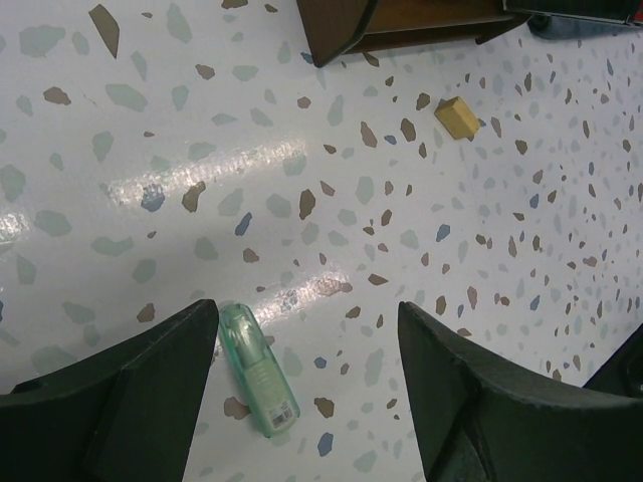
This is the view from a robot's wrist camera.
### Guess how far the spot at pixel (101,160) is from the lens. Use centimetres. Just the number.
20

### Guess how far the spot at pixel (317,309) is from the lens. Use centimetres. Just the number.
27

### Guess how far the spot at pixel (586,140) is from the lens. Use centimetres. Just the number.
45

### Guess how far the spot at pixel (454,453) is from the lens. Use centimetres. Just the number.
9

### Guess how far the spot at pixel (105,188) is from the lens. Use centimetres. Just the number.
20

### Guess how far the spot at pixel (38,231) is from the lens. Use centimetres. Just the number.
19

